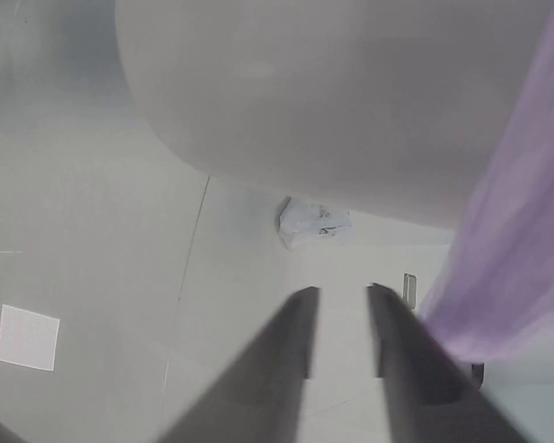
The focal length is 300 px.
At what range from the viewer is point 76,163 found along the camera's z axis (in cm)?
29.8

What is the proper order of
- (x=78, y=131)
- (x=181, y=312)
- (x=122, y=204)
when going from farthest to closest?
(x=181, y=312) → (x=122, y=204) → (x=78, y=131)

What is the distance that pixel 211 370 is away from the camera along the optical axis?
0.419 metres

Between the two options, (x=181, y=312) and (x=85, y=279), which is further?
(x=181, y=312)

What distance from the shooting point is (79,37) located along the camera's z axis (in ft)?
0.908

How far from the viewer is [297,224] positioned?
1.671 ft

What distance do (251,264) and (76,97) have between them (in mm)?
329

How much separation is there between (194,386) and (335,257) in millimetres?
379

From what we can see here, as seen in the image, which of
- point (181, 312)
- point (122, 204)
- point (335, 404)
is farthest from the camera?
point (335, 404)

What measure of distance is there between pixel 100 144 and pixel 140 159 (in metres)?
0.052

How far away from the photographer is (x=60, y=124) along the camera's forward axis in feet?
0.921

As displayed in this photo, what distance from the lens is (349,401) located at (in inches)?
26.19

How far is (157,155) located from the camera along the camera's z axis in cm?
36.7

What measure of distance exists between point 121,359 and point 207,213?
0.213 metres

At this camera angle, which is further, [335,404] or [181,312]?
[335,404]

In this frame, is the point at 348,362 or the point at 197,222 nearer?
the point at 197,222

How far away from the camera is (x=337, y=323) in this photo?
2.122 feet

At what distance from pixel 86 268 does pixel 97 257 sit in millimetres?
17

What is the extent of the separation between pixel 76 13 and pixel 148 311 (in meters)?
0.357

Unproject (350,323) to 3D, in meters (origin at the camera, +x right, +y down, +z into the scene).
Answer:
(0.160, 0.239, 0.684)

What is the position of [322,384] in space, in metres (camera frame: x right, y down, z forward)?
(0.079, 0.336, 0.596)

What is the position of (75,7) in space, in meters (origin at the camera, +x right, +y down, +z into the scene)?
(-0.254, -0.226, 0.265)

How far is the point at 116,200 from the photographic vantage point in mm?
333
